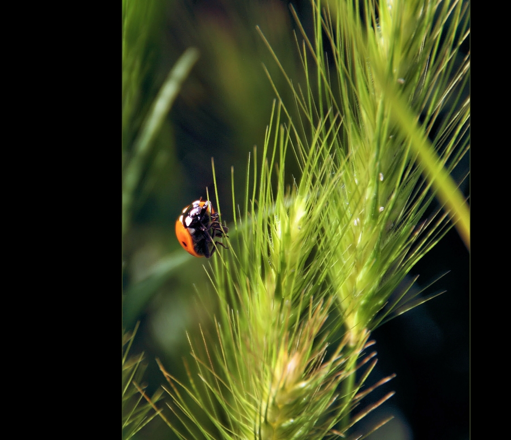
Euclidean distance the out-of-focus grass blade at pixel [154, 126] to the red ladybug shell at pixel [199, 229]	14 mm.
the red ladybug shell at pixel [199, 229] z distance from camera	69 mm.
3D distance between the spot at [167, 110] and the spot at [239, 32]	13 mm.
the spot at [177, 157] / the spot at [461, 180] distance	36 mm.
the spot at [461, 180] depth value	79 mm.
